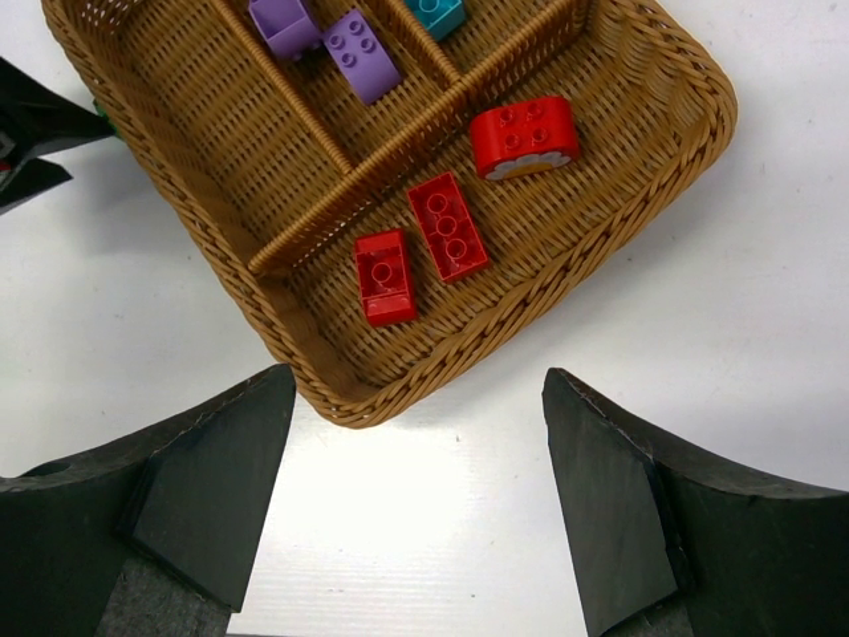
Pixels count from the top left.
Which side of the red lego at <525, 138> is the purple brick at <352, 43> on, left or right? Left.
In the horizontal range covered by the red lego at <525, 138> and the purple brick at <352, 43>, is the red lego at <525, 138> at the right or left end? Right.
